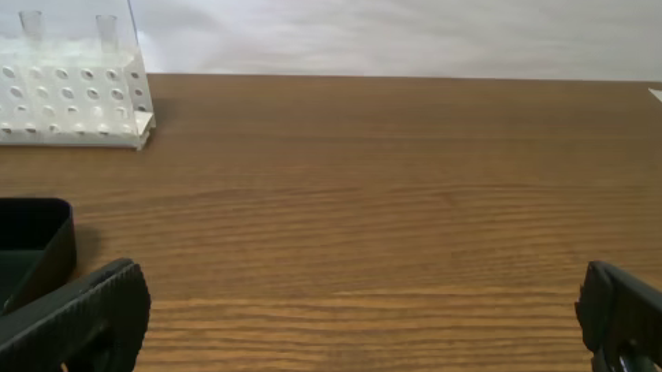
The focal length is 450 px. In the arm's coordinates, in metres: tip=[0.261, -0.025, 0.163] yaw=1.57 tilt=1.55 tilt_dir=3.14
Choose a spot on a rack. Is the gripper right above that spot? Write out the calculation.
Rack: pixel (44, 99)
Where the gripper would land: below the picture
Gap right in the picture ~ -0.296 m
Gap up in the picture ~ 0.312 m
Picture right, in the arm's axes = (cos(yaw), sin(yaw)) = (cos(1.57), sin(1.57)) = (0.001, 1.000)
Picture up, in the arm's axes = (-sin(yaw), cos(yaw)) = (-1.000, 0.001)
Move = gap right * picture right + gap up * picture up = -0.296 * (0.001, 1.000) + 0.312 * (-1.000, 0.001) = (-0.312, -0.296) m
Target = tip + move = (0.261, -0.025) + (-0.312, -0.296) = (-0.051, -0.321) m
Distance to move = sqrt((-0.312)**2 + (-0.296)**2) = 0.430 m
Lined up (within 0.02 m)? 0.430 >= 0.02, so no
